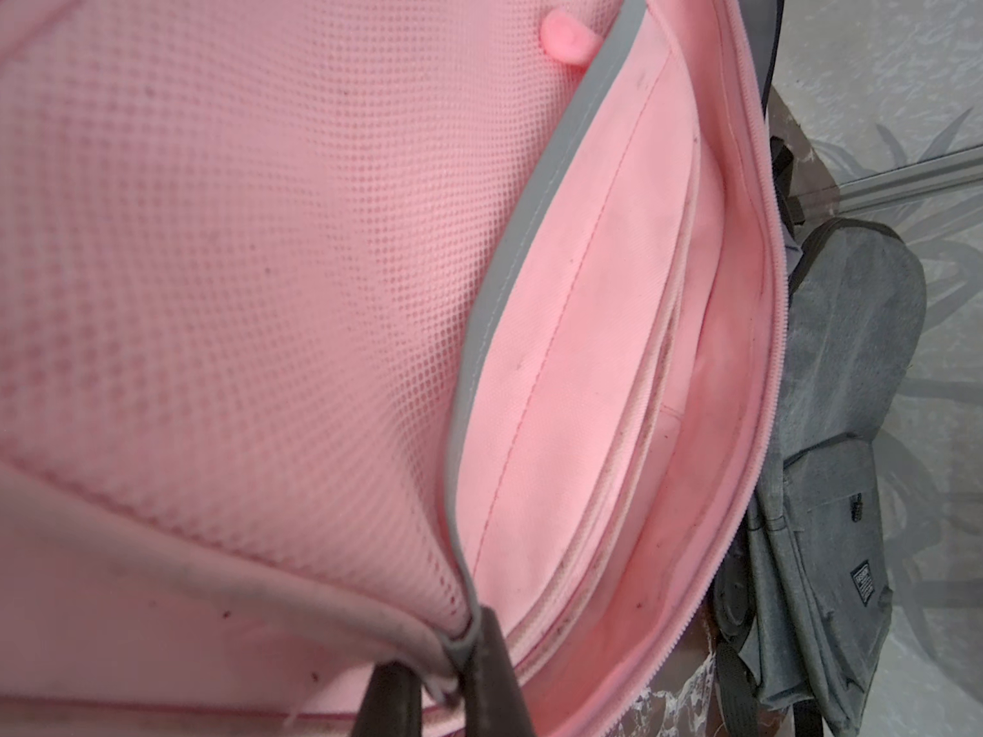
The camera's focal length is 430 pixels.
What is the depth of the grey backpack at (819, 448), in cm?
36.2
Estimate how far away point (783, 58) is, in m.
0.449
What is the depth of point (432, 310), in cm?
9.1
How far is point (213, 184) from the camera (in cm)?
6.5
